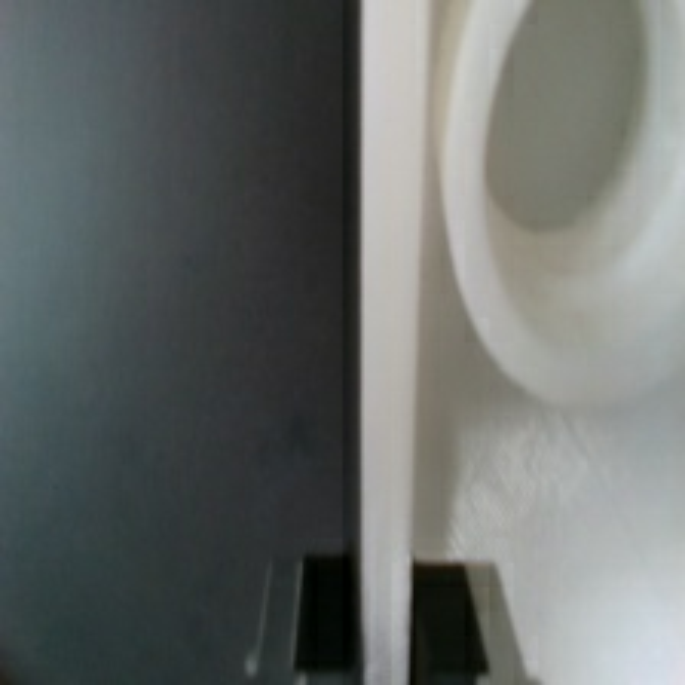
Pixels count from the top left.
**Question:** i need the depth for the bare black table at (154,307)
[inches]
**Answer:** 4.2 inches

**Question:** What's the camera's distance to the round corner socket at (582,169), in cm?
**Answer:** 10.2 centimeters

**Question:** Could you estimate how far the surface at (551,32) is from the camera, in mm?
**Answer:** 96 millimeters

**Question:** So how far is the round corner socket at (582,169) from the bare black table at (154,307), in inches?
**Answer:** 3.7 inches

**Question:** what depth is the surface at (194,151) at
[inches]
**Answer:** 3.8 inches

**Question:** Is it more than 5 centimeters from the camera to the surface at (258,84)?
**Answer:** Yes

